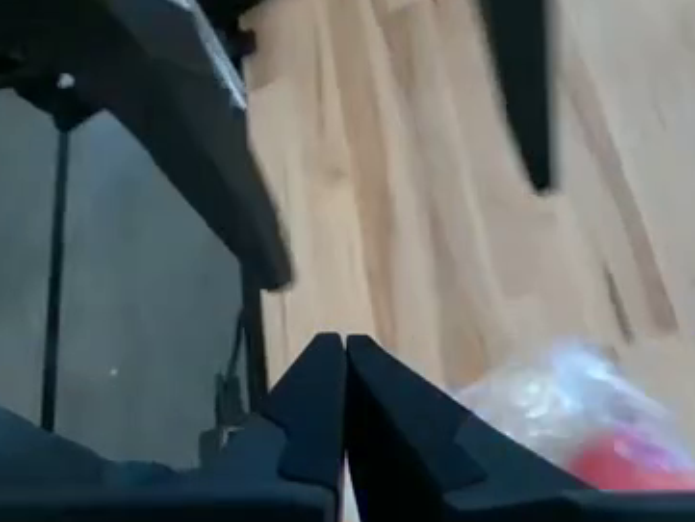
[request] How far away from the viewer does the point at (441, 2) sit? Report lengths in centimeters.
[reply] The point at (441, 2) sits about 48.3 cm away.
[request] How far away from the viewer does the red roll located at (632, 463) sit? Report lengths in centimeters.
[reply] The red roll located at (632, 463) sits about 32.2 cm away.
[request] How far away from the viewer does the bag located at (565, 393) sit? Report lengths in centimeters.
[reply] The bag located at (565, 393) sits about 35.7 cm away.
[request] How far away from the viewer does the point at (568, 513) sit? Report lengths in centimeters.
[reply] The point at (568, 513) sits about 3.8 cm away.
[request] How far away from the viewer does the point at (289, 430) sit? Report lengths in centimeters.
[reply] The point at (289, 430) sits about 7.0 cm away.
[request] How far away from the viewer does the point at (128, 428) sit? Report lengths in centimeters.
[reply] The point at (128, 428) sits about 163.4 cm away.
